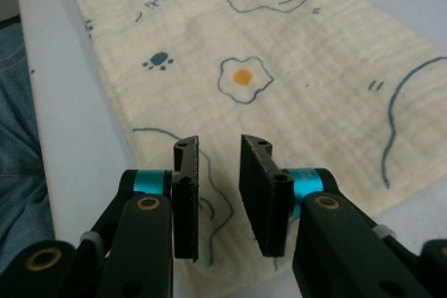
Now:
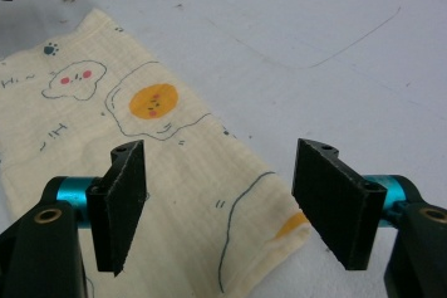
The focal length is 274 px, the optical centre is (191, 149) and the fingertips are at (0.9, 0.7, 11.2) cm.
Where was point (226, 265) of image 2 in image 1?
[397, 158]
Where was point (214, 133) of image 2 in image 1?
[367, 2]
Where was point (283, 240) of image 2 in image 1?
out of view
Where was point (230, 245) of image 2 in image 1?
[400, 137]
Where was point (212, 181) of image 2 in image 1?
[362, 57]
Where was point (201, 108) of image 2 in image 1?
out of view
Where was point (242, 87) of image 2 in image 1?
out of view
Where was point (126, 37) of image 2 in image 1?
out of view
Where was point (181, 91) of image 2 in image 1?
out of view
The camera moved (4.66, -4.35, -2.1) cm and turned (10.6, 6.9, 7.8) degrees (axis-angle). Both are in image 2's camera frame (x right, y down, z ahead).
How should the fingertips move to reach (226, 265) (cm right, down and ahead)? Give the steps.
In image 1: (397, 158)
Lens distortion: small
Without the rotation = (397, 158) rotated by (-10.6, -6.9, -7.8) degrees = (354, 182)
Shift in x = 354 - 226 = 128 px
Pixels from centre = 354 - 191 = 163 px
Depth = (focal length * move right - pixels from centre * move ahead) / shift = (274 * 4.66 - 163 * (-2.1)) / 128 = (1276.84 - (-342.3)) / 128 = 1619.14 / 128 = 12.6 cm
Right of the camera = (x - centre x) * depth / focal length = (226 - 191) * 12.6 / 274 = 1.6 cm
Down from the camera = (y - centre y) * depth / focal length = (265 - 149) * 12.6 / 274 = 5.3 cm
Offset = (right, down, depth) - fingertips = (1.6, 5.3, 12.6) - (0.9, 0.7, 11.2) = (0.7, 4.6, 1.4) cm
Is that point where the fingertips would close? no
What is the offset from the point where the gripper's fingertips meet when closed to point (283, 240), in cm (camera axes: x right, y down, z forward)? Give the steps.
In image 1: out of view, so can't triangulate
Depth: about 12.5 cm
Right of the camera = (x - centre x) * depth / focal length = (283 - 191) * 12.5 / 274 = 4.2 cm
Down from the camera = (y - centre y) * depth / focal length = (240 - 149) * 12.5 / 274 = 4.2 cm
Offset = (right, down, depth) - fingertips = (4.2, 4.2, 12.5) - (0.9, 0.7, 11.2) = (3.3, 3.5, 1.3) cm
Is that point where the fingertips would close? no
